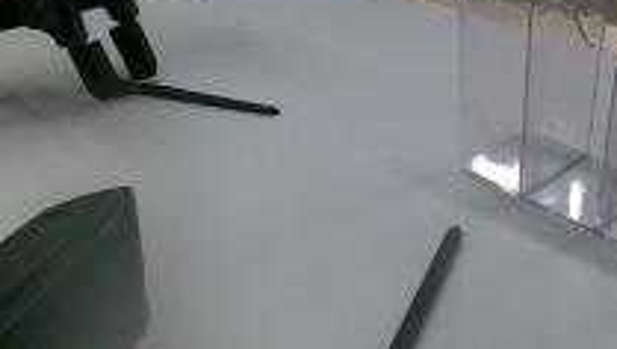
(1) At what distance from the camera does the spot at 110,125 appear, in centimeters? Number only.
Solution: 42.2
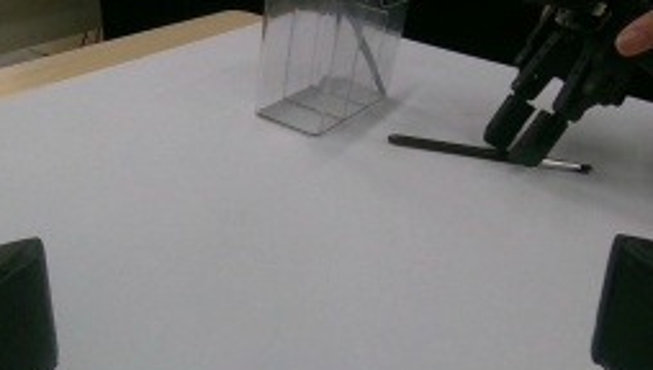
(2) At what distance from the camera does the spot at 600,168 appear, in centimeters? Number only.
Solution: 45.0
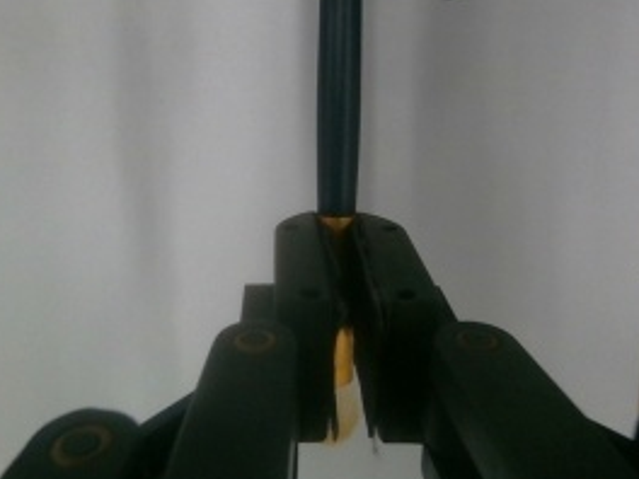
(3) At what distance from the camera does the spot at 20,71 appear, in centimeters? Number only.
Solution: 16.4
